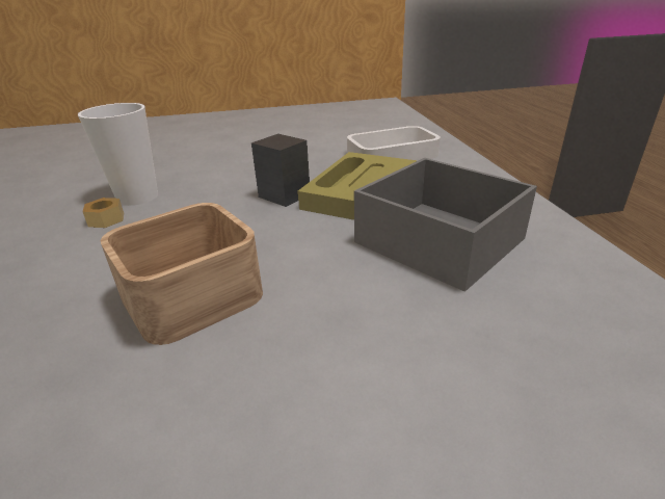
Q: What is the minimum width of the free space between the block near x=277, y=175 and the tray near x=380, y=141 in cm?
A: 11.8
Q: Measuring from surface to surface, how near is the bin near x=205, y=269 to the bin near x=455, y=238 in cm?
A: 11.6
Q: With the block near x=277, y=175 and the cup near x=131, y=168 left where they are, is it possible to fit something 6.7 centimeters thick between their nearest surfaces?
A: Yes
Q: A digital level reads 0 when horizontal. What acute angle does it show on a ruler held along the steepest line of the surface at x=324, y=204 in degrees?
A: 90
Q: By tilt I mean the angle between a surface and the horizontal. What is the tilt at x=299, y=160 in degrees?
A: 90
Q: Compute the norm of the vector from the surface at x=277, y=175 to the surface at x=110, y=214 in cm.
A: 20.1
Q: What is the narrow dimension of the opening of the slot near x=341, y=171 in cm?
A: 2.9
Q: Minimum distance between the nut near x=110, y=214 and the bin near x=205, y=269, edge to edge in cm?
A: 14.1
